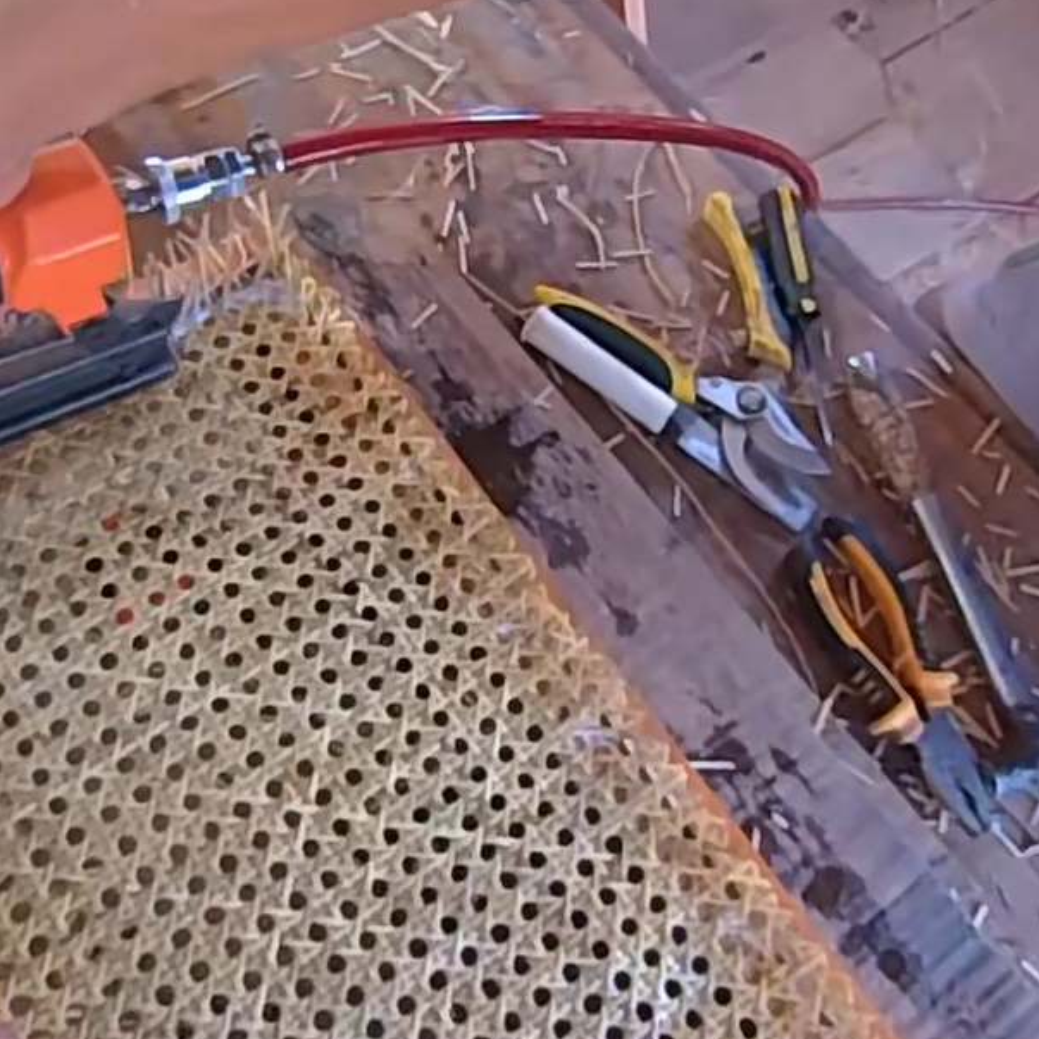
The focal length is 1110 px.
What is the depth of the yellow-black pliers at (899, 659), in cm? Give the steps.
Edge pixels: (809, 542), (989, 826)
Real size parallel to the image plane ≈ 17.1 cm
Apparent size = √((989 − 809)² + (826 − 542)²) = 336 px
Distance from the camera = focal length × real size / apparent size = 1110 × 17.1 / 336 = 56.5 cm
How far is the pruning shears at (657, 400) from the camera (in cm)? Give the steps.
Edge pixels: (531, 307), (830, 513)
Real size parallel to the image plane ≈ 20.4 cm
Apparent size = √((830 − 531)² + (513 − 307)²) = 363 px
Distance from the camera = focal length × real size / apparent size = 1110 × 20.4 / 363 = 62.4 cm
